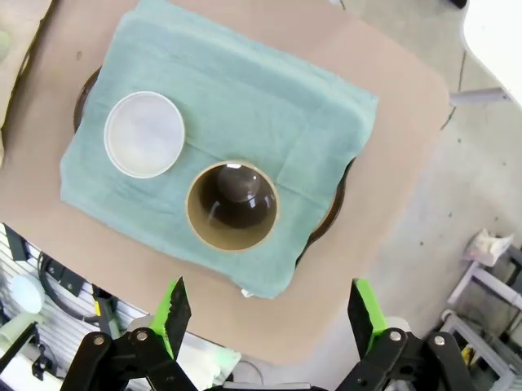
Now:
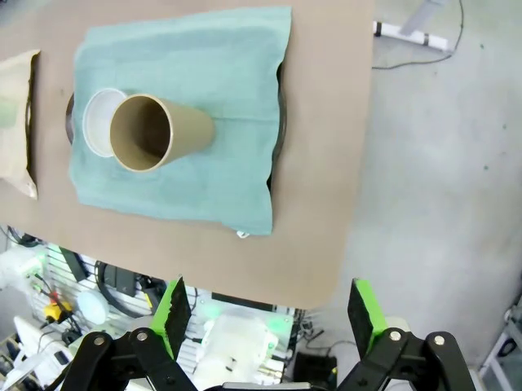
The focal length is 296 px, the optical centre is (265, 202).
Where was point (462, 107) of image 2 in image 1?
[420, 188]
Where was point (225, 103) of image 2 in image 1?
[282, 168]
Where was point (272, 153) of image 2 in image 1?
[310, 236]
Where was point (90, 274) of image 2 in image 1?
[32, 257]
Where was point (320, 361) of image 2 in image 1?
hidden
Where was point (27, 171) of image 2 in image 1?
[1, 131]
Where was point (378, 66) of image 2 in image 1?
hidden
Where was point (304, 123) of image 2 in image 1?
[343, 213]
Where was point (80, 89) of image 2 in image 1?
[111, 66]
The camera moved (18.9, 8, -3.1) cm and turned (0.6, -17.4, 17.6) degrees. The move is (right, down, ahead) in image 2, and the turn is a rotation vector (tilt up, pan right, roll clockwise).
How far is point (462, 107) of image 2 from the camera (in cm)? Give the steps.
Same point in image 1: (420, 188)
Lens distortion: too large to triangulate
Depth ≈ 109.4 cm
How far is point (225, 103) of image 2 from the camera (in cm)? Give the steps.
Same point in image 1: (282, 168)
Lens distortion: small
With the camera's turn undone = (282, 168) rotated by (-0.6, 17.4, -17.6) degrees = (363, 151)
Parallax in x = 363 - 225 = 138 px
Pixels from centre = 363 - 265 = 98 px
Depth = (focal length · move right - pixels from centre · move ahead) / parallax = (296 · 18.9 - 98 · (-3.1)) / 138 = (5594.4 - (-303.8)) / 138 = 5898.2 / 138 = 42.7 cm
